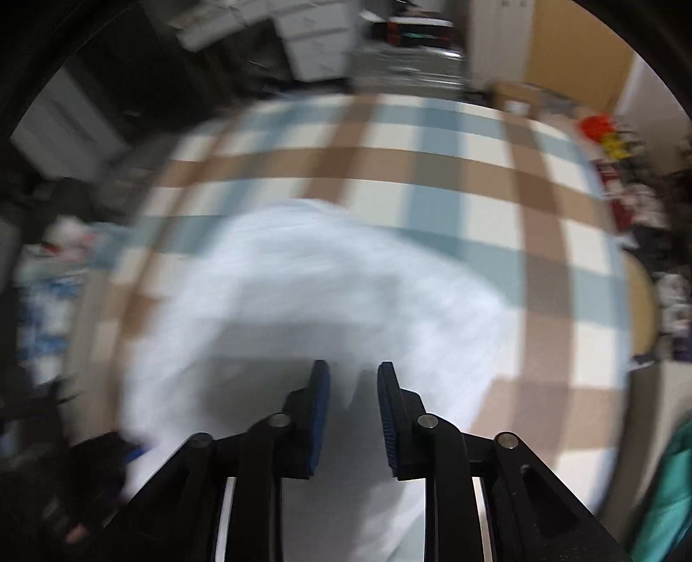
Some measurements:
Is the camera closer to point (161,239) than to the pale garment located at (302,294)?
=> Nope.
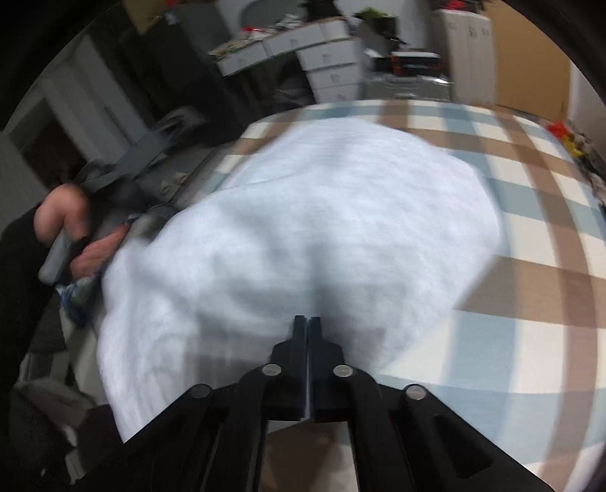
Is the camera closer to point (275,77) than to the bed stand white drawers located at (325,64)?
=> Nope.
